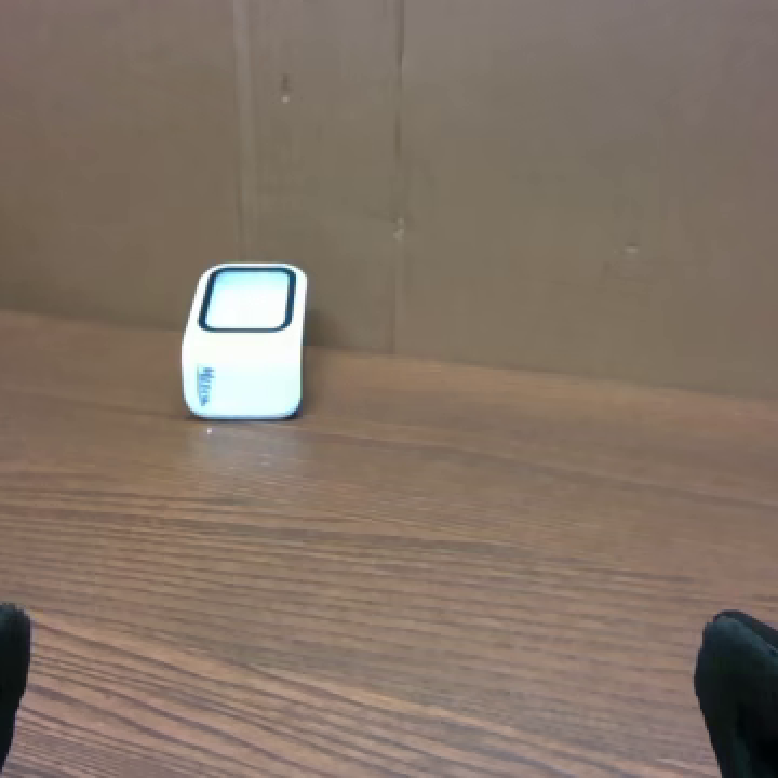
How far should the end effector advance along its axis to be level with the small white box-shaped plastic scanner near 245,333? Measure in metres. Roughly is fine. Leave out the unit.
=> 0.42
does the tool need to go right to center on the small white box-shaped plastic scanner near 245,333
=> No
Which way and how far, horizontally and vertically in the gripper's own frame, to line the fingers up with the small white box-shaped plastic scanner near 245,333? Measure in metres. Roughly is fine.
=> left 0.09, down 0.11
